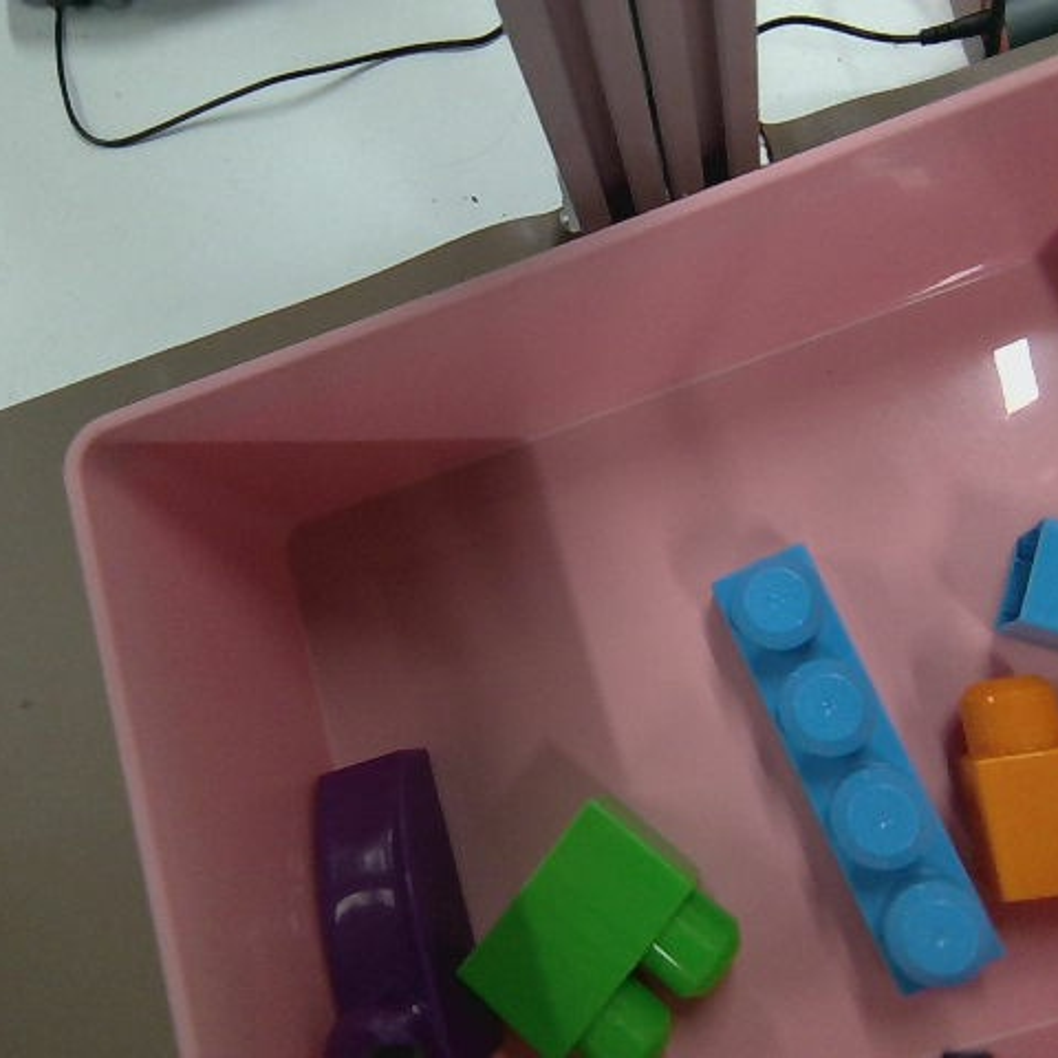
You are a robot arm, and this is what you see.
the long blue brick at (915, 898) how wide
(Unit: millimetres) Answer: Around 31 mm
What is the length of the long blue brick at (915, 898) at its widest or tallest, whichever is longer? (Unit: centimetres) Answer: Around 12.3 cm
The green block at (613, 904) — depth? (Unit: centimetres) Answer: Around 29.1 cm
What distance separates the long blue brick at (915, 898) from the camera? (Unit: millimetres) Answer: Around 275 mm
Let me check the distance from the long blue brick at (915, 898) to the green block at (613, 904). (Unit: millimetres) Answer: Around 83 mm
